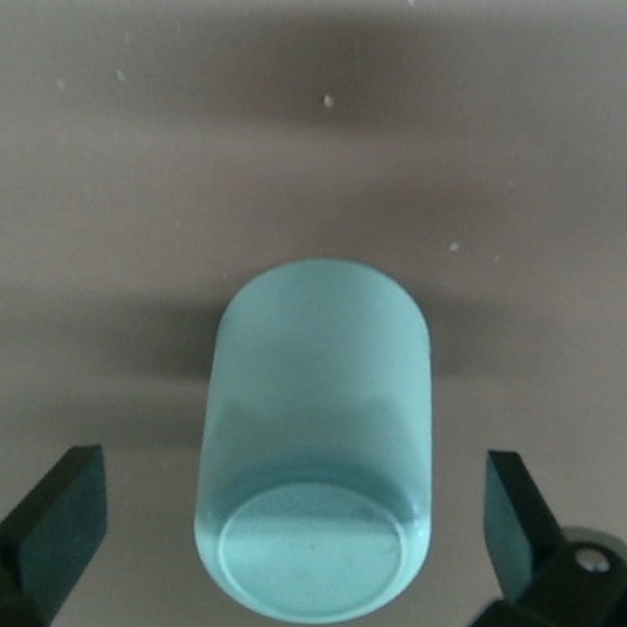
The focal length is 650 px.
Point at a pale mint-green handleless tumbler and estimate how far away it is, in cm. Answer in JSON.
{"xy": [316, 462], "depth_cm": 14.1}
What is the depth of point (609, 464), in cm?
24.6
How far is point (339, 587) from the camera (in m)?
0.152
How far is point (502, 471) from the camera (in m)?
0.135
